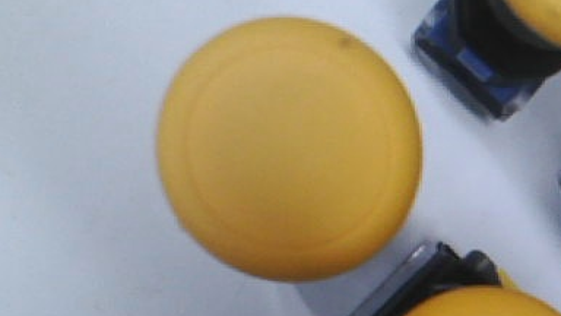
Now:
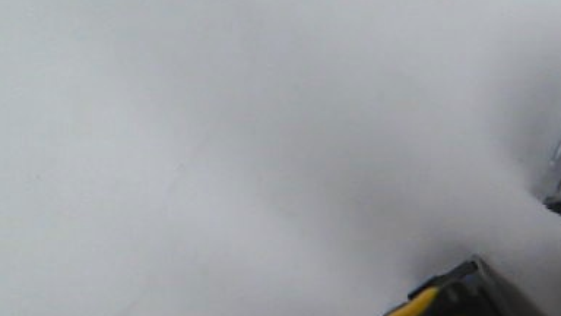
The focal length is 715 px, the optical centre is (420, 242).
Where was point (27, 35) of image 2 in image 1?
out of view
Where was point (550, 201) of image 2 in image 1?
[418, 37]
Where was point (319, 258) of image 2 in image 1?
[172, 49]
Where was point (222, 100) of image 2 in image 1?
out of view
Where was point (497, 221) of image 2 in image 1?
hidden
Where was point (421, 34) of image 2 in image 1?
out of view
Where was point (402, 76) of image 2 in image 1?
out of view
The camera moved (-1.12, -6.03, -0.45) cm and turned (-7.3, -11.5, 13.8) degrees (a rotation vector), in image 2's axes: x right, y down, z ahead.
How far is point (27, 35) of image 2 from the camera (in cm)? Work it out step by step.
Match in image 1: out of view, so can't triangulate
Estimated depth ≈ 17.3 cm
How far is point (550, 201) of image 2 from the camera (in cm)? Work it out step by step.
Match in image 1: (418, 37)
Lens distortion: small
With the camera's turn undone = (418, 37) rotated by (7.3, 11.5, -13.8) degrees = (502, -80)
Disparity in y = -80 − 201 = -281 px
Pixels from centre = -80 − 242 = -322 px
Depth = (focal length × move down − pixels from centre × move ahead) ÷ disparity = (715 × (-6.03) − (-322) × (-0.45)) ÷ (-281) = (-4311.45 − 144.9) ÷ (-281) = -4456.35 ÷ (-281) = 15.9 cm
